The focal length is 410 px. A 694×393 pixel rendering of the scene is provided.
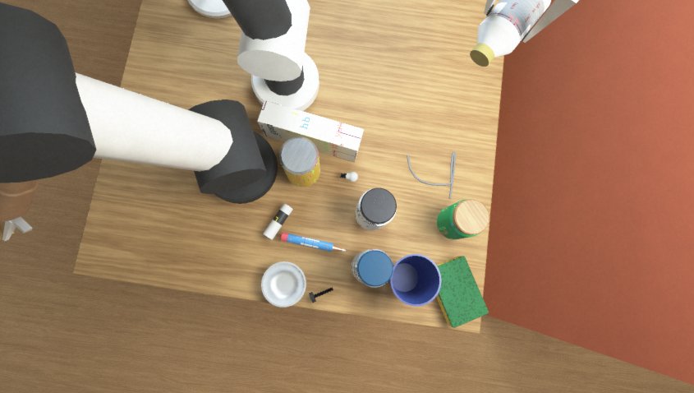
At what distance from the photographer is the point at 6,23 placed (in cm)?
32.9

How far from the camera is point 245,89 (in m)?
0.820

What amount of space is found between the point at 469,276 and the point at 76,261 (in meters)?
0.727

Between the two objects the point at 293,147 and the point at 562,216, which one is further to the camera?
the point at 562,216

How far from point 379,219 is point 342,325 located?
2.937 feet

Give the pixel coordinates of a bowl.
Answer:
(283, 284)

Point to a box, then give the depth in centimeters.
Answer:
(311,128), 72.2 centimeters

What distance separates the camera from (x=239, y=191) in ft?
2.467

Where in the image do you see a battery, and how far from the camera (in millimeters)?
(278, 221), 760 millimeters

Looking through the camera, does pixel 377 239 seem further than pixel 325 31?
No

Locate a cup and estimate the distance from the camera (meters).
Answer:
(415,279), 0.770 meters

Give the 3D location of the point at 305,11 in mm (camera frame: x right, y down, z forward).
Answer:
(-64, -290, 635)

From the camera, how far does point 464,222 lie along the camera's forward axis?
681 mm

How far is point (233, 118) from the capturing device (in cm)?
62.2

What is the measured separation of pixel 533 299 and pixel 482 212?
0.580 metres

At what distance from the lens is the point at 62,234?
4.805ft

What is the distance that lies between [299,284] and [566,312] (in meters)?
0.650

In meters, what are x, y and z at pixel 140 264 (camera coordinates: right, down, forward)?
(-0.385, 0.126, 0.758)

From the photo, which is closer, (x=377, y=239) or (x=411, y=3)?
(x=377, y=239)

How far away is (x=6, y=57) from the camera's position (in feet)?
1.051

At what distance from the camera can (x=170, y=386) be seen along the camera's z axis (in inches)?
55.06
